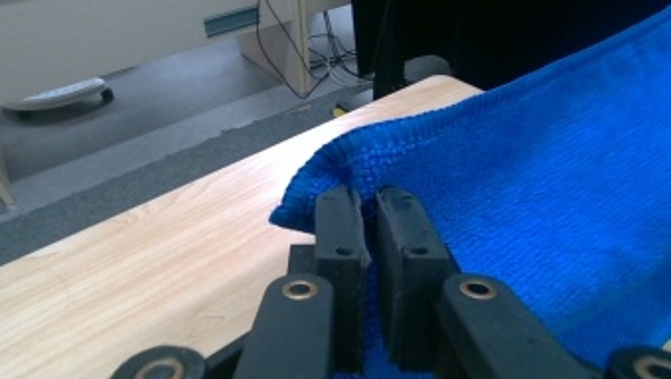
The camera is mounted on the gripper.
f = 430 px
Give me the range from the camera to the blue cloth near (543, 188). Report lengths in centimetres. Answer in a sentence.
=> The depth is 15.8 cm.
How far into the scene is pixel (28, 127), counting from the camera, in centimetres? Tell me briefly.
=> Around 166.8 cm.
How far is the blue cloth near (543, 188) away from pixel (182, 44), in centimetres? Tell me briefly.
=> Straight line: 147.8 cm.
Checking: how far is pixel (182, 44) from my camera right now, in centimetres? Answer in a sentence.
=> Its depth is about 142.3 cm.
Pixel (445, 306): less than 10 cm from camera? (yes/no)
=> Yes.
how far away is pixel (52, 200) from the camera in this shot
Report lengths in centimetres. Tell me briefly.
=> Depth: 134.4 cm.
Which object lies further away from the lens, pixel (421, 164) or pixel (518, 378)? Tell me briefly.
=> Pixel (421, 164).
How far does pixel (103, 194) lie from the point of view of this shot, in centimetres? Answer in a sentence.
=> I'd say 136.1 cm.
